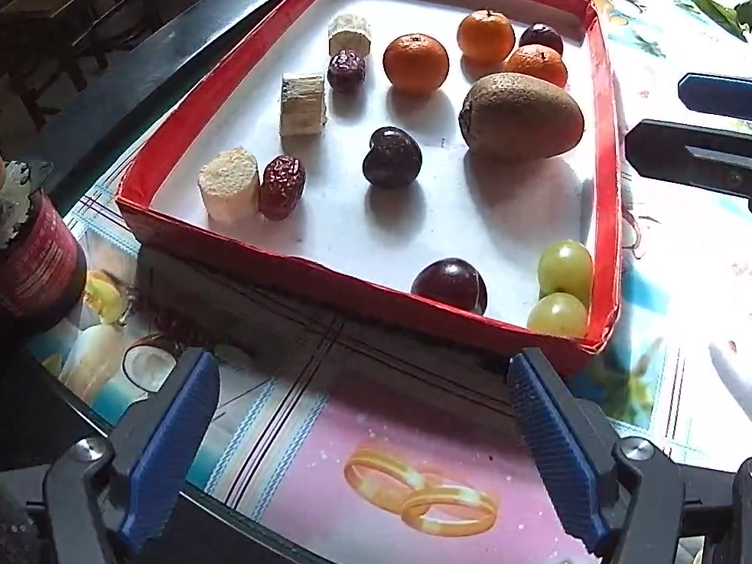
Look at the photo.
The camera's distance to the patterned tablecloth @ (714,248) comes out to 7.9 inches.
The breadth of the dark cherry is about 0.9 inches.
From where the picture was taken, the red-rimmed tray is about 9.3 inches away.
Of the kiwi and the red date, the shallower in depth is the kiwi.
